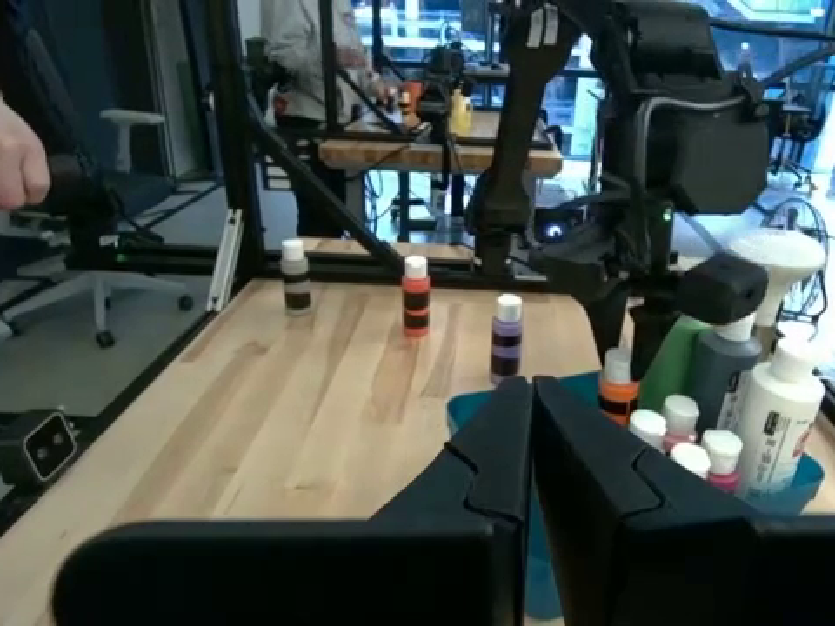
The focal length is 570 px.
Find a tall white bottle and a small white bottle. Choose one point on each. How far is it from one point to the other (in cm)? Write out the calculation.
Tall white bottle: pixel (787, 390), depth ~ 39.3 cm
Small white bottle: pixel (647, 423), depth ~ 41.1 cm
Gap across the image ~ 9.6 cm
Depth gap = 41.1 - 39.3 = 1.8 cm
Total distance = sqrt(gap across the image**2 + depth gap**2) = sqrt(9.6**2 + 1.8**2) = 9.8 cm
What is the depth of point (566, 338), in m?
0.73
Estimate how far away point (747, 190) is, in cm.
34.5
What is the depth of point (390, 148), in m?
1.71
